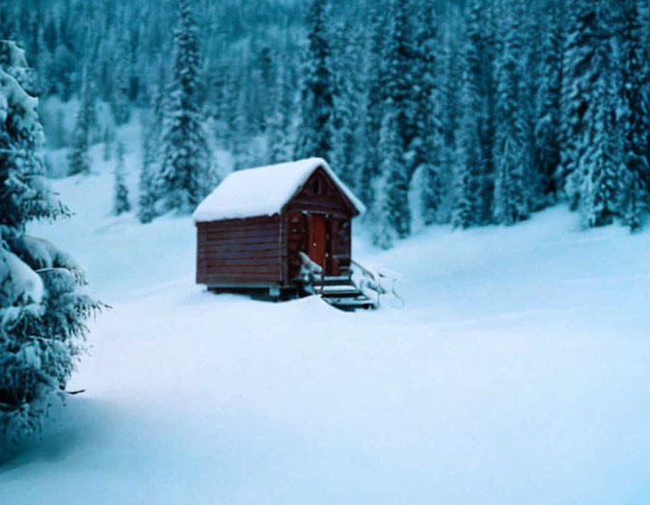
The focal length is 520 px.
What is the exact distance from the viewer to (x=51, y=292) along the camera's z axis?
6782 millimetres

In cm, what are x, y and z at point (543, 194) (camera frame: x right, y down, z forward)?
(1540, -409, 3652)

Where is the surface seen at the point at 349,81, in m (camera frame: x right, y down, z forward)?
(2.07, -14.50, 43.58)

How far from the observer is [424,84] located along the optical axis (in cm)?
3891

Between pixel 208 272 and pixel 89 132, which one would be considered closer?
pixel 208 272

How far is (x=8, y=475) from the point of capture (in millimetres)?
5708

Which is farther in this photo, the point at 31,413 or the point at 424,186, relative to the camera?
the point at 424,186

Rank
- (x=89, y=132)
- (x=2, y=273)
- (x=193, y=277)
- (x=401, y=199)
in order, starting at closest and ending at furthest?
(x=2, y=273)
(x=193, y=277)
(x=401, y=199)
(x=89, y=132)

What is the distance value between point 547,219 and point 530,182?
4.32 m

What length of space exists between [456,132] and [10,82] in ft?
131

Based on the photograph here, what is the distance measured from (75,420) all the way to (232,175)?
55.0 feet

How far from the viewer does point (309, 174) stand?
63.1ft

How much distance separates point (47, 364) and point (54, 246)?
64.2 inches

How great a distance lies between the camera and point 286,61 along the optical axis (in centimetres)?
5975

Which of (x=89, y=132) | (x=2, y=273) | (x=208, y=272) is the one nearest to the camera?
(x=2, y=273)

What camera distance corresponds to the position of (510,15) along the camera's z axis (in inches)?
1468

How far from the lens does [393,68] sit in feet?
126

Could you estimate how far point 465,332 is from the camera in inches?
490

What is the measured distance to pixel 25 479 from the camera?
5567 millimetres

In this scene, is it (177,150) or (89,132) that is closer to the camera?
(177,150)

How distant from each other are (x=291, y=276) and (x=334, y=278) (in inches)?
64.1

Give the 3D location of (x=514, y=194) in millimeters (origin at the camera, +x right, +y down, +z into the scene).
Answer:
(12355, -3785, 33803)

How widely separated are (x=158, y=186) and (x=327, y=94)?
46.2 feet
